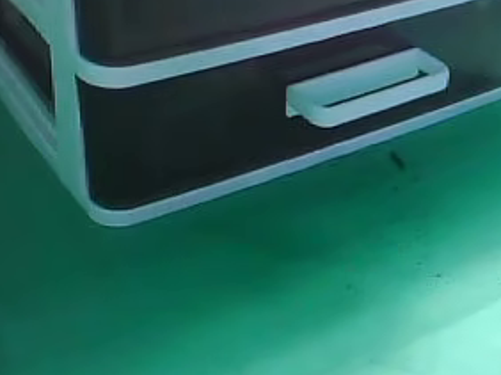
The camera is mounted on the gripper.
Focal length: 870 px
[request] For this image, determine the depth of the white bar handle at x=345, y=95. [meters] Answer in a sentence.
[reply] Relative to the camera, the white bar handle at x=345, y=95 sits at a depth of 0.504 meters.
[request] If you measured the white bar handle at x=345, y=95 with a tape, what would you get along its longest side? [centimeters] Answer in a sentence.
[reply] In real life, the white bar handle at x=345, y=95 is about 10.3 centimeters long.
